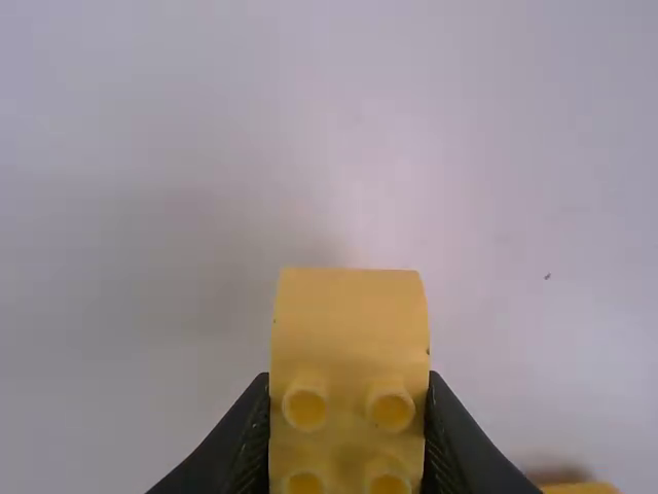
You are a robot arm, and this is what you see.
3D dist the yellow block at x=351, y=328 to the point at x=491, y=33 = 12.4 centimeters
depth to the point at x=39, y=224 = 13.0 centimeters
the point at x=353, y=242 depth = 14.5 centimeters
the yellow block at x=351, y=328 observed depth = 8.8 centimeters
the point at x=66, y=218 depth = 13.1 centimeters
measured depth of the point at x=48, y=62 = 12.6 centimeters
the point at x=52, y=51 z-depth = 12.6 centimeters
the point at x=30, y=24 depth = 12.5 centimeters
